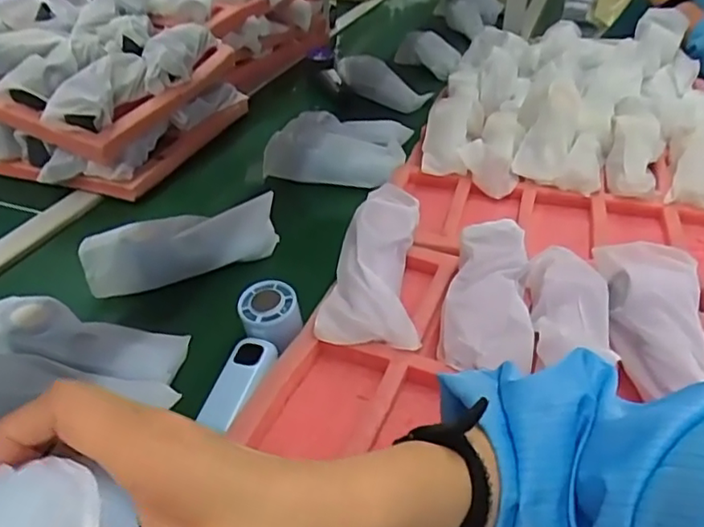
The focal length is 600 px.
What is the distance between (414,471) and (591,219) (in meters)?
0.530

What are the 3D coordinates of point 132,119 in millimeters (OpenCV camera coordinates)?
(-276, -181, 749)

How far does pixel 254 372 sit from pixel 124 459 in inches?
11.27

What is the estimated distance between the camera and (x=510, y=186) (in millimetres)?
750

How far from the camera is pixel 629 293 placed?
1.675ft

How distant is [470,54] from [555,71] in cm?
21.5

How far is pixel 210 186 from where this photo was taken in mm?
999

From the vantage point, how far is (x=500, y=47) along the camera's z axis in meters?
0.972

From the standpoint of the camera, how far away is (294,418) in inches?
18.69

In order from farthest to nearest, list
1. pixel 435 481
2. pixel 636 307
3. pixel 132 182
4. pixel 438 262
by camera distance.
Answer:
pixel 132 182
pixel 438 262
pixel 636 307
pixel 435 481

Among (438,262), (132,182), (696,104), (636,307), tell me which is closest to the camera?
(636,307)

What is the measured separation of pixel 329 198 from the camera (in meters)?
0.829

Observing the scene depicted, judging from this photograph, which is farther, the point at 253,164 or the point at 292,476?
the point at 253,164

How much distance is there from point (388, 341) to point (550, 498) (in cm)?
21.8

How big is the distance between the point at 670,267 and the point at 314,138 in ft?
1.540

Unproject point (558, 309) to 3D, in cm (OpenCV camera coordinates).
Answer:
(17.9, 4.0, 51.8)

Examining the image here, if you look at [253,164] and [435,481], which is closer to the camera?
[435,481]

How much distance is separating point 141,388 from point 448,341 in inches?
9.98

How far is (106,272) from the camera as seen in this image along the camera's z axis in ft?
1.959

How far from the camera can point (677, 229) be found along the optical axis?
71.1 centimetres

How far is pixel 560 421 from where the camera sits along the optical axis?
0.331 metres

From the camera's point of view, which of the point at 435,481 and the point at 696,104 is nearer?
the point at 435,481

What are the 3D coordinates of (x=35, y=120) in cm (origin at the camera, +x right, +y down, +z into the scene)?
(-38.2, -17.2, 72.1)
